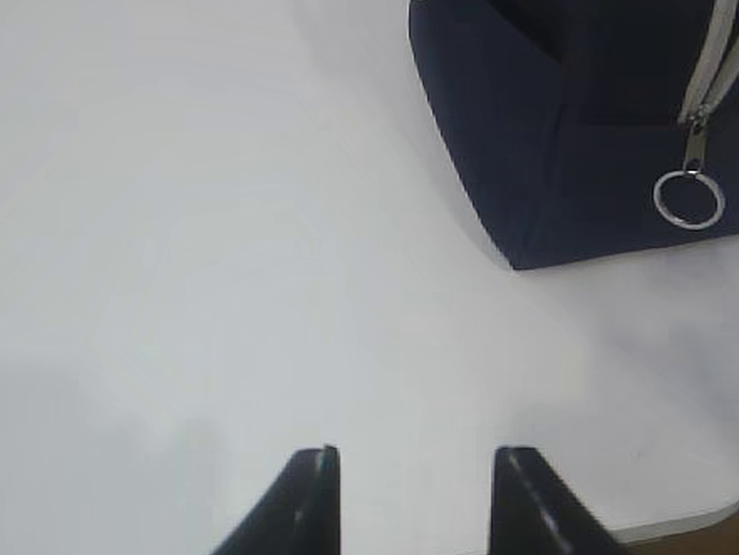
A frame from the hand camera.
please estimate depth for the lunch bag at pixel column 602, row 84
Use meters. Not visible? Then just say None. Approximately 0.324 meters.
What's the depth of the spot at pixel column 180, row 492 in this frame, in meters? Approximately 0.366 meters.
From the camera, how far is the spot at pixel column 51, row 124, in meters? Approximately 0.531 meters.
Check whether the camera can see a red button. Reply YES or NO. NO.
